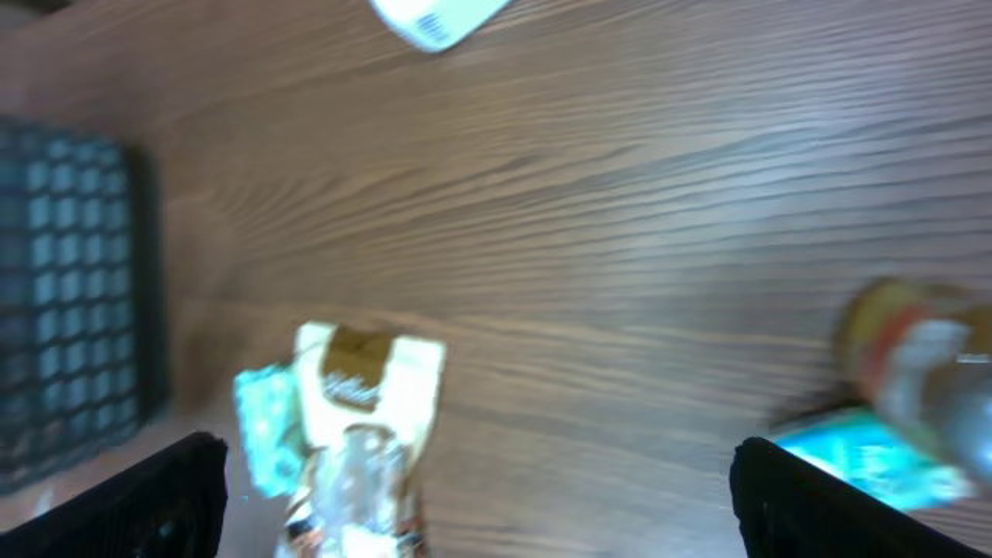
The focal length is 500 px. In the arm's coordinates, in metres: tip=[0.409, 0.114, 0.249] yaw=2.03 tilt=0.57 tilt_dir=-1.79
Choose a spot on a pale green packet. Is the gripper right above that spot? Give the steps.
Pale green packet: pixel (845, 442)
Going straight down, the gripper lands at: (670, 302)
Offset right in the image ≈ 0.094 m
Offset up in the image ≈ -0.064 m
Image right, in the arm's axes = (cos(yaw), sin(yaw)) = (cos(2.03), sin(2.03)) = (-0.443, 0.896)
Image up, in the arm's axes = (-sin(yaw), cos(yaw)) = (-0.896, -0.443)
Move = offset right × image right + offset up × image up = 0.094 × (-0.443, 0.896) + (-0.064) × (-0.896, -0.443) = (0.016, 0.113) m
Goal = tip + move = (0.409, 0.114) + (0.016, 0.113) = (0.425, 0.227) m
Distance to move = √(0.016² + 0.113²) = 0.114 m
Lined up (within 0.02 m)? 0.114 ≥ 0.02, so no
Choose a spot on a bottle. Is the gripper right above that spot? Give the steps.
Bottle: pixel (431, 22)
Going straight down, the gripper lands at: (670, 302)
Offset right in the image ≈ -0.161 m
Offset up in the image ≈ 0.192 m
Image right, in the arm's axes = (cos(yaw), sin(yaw)) = (cos(2.03), sin(2.03)) = (-0.443, 0.896)
Image up, in the arm's axes = (-sin(yaw), cos(yaw)) = (-0.896, -0.443)
Move = offset right × image right + offset up × image up = -0.161 × (-0.443, 0.896) + 0.192 × (-0.896, -0.443) = (-0.101, -0.229) m
Goal = tip + move = (0.409, 0.114) + (-0.101, -0.229) = (0.308, -0.115) m
Distance to move = √((-0.101)² + (-0.229)²) = 0.250 m
Lined up (within 0.02 m)? 0.250 ≥ 0.02, so no
